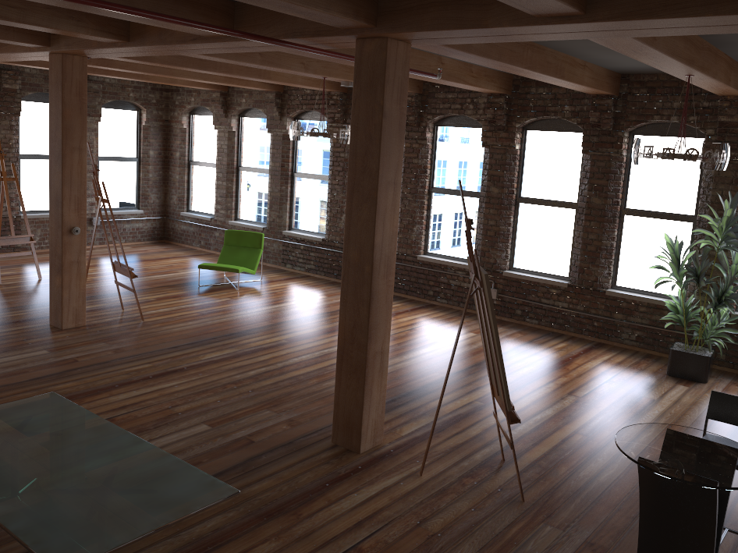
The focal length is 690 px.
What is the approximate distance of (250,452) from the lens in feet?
17.2

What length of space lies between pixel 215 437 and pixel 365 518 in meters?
1.58

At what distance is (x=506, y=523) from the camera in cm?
449

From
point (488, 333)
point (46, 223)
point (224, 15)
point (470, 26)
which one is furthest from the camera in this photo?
point (46, 223)

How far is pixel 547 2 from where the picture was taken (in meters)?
3.51

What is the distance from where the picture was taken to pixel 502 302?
978cm

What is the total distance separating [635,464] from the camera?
5.46 metres

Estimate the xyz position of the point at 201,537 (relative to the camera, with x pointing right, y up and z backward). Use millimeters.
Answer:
(-978, -1526, -4128)

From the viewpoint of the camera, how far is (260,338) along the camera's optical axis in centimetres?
813

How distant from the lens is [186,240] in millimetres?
14134

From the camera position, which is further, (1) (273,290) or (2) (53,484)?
(1) (273,290)

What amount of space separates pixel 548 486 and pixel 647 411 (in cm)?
211

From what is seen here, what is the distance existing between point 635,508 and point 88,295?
7.58m

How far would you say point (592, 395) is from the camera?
696 centimetres

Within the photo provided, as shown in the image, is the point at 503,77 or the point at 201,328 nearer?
the point at 201,328

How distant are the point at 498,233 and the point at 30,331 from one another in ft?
19.9

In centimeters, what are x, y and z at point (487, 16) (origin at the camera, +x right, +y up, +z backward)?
(72, 158, -412)

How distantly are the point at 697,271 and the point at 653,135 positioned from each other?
2.04 metres

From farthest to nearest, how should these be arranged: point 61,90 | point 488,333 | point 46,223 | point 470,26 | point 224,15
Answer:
1. point 46,223
2. point 61,90
3. point 224,15
4. point 488,333
5. point 470,26

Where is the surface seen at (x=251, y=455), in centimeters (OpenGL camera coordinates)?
(-87, -132, -519)

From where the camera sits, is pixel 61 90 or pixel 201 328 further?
pixel 201 328

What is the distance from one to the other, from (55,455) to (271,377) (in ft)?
10.4

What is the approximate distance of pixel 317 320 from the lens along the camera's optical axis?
913 cm
